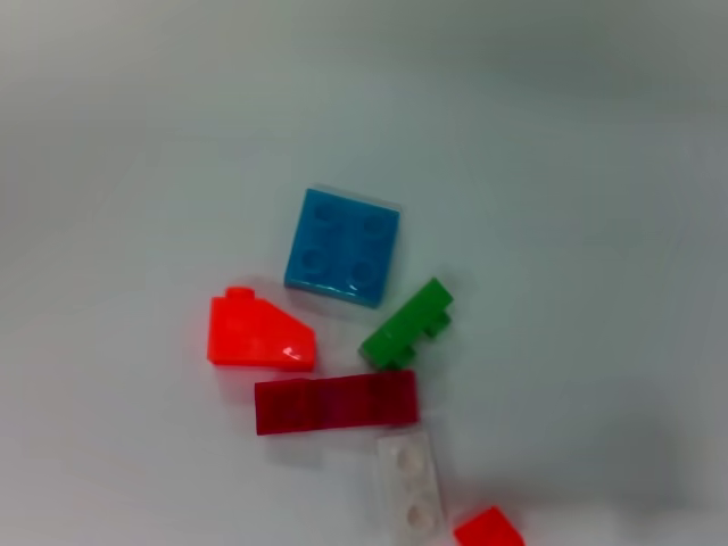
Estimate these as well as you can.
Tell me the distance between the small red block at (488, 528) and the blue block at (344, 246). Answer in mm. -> Best guess: 95 millimetres.
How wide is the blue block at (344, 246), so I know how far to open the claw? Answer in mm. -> I'd estimate 32 millimetres.
